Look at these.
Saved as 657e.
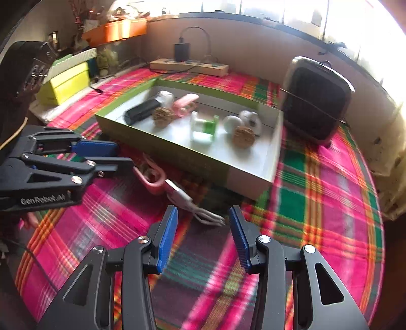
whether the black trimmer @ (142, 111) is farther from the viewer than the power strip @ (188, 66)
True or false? False
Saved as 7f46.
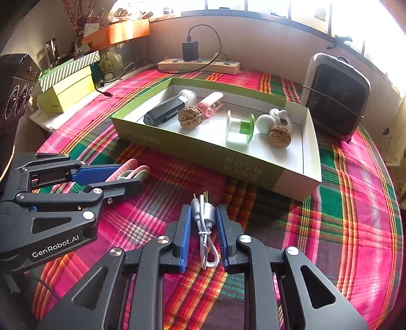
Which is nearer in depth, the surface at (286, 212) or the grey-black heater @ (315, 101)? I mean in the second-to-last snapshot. The surface at (286, 212)
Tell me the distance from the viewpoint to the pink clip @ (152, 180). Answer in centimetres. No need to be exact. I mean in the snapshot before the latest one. 15 centimeters
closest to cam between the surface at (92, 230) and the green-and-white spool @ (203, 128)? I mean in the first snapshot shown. The surface at (92, 230)
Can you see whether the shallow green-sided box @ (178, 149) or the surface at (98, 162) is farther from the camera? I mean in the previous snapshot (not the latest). The shallow green-sided box @ (178, 149)
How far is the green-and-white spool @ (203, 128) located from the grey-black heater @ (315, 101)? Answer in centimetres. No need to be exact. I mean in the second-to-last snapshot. 18 centimeters
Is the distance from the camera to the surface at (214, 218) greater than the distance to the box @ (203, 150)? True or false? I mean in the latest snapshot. False
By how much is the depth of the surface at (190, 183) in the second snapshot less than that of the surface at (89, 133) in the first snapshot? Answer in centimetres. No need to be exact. 6 centimeters
